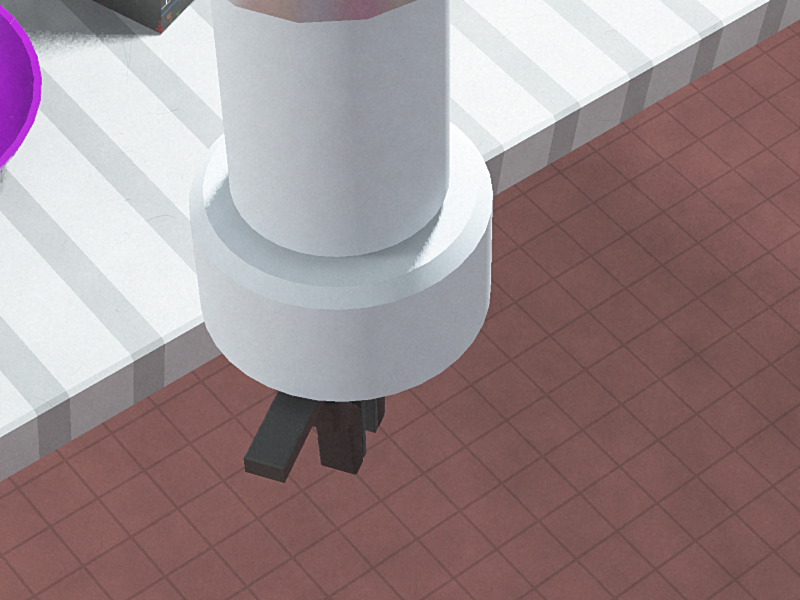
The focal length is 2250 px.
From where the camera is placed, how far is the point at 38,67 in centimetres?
83.9

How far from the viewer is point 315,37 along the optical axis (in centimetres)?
44.5

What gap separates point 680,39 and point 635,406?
0.94 meters

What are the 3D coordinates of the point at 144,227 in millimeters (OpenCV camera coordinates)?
(-95, -27, 840)

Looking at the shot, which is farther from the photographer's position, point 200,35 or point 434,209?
point 200,35

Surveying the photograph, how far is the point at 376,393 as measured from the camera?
0.51 meters

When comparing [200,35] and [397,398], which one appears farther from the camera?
[397,398]

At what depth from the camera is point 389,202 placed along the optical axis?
1.587 ft

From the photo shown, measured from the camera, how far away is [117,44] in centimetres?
89.9

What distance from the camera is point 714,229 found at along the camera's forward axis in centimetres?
197.2

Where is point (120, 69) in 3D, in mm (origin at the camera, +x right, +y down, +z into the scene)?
(-110, -91, 890)

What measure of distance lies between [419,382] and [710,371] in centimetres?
137.9

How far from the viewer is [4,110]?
2.783ft

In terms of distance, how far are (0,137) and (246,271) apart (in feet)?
1.21

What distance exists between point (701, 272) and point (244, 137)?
1.49 m

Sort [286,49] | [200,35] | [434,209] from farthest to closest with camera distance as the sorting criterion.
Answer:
[200,35], [434,209], [286,49]

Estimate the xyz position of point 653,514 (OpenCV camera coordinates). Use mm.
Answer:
(200, 169, 1776)

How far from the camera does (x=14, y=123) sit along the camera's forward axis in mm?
838

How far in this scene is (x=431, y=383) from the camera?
183.7 cm

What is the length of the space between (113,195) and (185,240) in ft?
0.11

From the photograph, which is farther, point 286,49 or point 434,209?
point 434,209

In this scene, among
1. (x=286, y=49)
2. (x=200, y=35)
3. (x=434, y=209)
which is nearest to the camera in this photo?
(x=286, y=49)

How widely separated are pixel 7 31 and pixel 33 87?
0.03 metres
